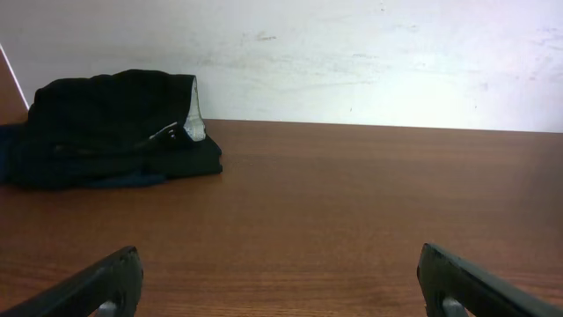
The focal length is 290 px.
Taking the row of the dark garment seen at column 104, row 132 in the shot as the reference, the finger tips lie below it.
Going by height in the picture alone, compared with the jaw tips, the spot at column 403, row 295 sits lower.
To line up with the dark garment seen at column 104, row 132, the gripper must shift left.
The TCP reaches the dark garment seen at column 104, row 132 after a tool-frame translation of 25.8 cm left, 7.4 cm down and 31.3 cm forward.
